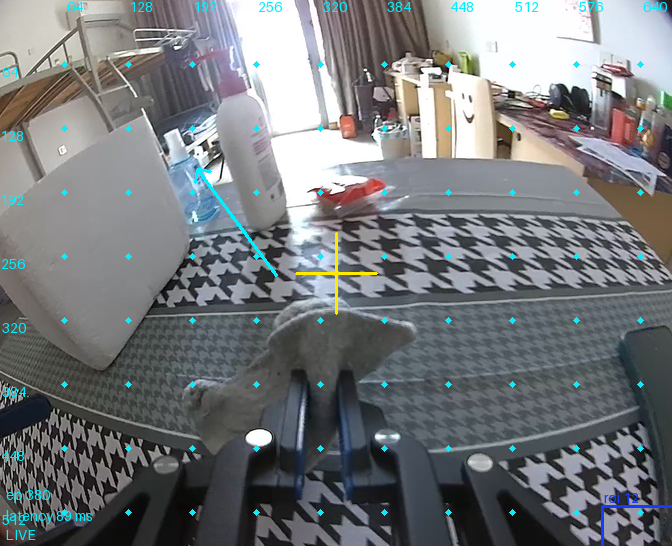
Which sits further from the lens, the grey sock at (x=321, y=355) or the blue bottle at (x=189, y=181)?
The blue bottle.

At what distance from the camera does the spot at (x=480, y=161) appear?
0.407 m.

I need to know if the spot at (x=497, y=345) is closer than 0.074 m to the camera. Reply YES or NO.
NO.

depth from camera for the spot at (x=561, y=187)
0.333 m.

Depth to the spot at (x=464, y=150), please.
1.084 m.

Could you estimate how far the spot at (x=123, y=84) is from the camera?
1.385 m.

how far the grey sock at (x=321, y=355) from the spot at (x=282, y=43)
3.967 m.

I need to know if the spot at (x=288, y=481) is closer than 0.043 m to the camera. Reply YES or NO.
NO.

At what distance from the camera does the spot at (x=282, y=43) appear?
2.848 m.

